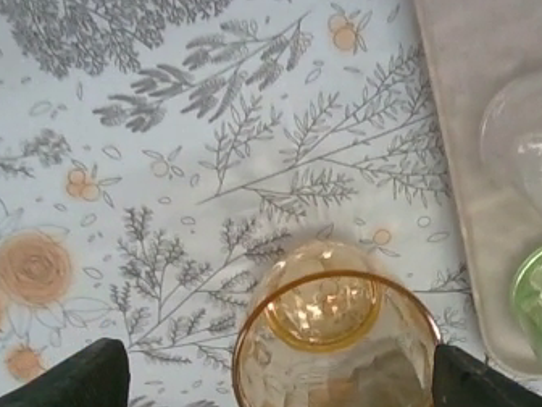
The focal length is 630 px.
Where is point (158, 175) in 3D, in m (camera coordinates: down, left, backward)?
(-0.013, 0.055, -0.315)

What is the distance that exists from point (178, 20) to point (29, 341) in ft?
0.599

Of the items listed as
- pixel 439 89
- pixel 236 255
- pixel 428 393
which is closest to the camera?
pixel 428 393

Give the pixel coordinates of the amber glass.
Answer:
[336, 372]

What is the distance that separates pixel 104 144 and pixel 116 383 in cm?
19.5

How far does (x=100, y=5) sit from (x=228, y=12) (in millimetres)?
58

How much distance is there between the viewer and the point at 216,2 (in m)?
0.299

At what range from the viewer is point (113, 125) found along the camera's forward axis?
310 mm

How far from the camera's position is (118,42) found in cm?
30.2

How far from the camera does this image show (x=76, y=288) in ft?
1.073

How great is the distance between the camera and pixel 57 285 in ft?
1.071

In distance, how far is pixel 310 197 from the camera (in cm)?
31.8

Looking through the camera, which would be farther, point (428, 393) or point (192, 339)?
point (192, 339)

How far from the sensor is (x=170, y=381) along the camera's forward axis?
1.112 ft

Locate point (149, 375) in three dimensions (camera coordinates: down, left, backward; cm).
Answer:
(9.4, 6.7, -33.8)

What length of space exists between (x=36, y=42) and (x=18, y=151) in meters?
0.052

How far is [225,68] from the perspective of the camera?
1.002ft

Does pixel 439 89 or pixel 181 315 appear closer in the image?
pixel 439 89
